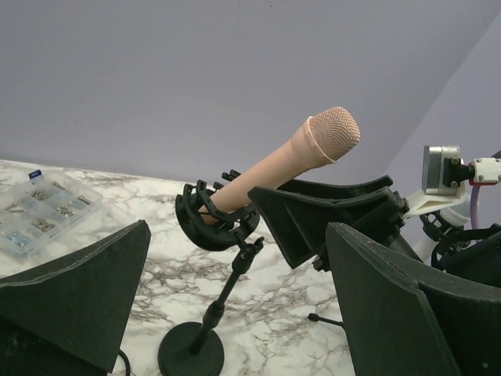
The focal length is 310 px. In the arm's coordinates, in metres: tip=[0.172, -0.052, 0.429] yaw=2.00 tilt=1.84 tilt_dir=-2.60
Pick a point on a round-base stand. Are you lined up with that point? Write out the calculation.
Round-base stand: pixel (176, 360)
Going straight down, the gripper lands: below the image
Offset right in the image ≈ 0.037 m
Offset up in the image ≈ 0.139 m
Image right, in the arm's axes = (cos(yaw), sin(yaw)) = (cos(2.00), sin(2.00)) = (-0.416, 0.909)
Image up, in the arm's axes = (-sin(yaw), cos(yaw)) = (-0.909, -0.416)
Move = offset right · image right + offset up · image up = 0.037 · (-0.416, 0.909) + 0.139 · (-0.909, -0.416) = (-0.142, -0.024) m
Target = tip + move = (0.172, -0.052) + (-0.142, -0.024) = (0.030, -0.076) m
Length of the move = √((-0.142)² + (-0.024)²) = 0.144 m
Lined up (within 0.02 m)? 0.144 ≥ 0.02, so no
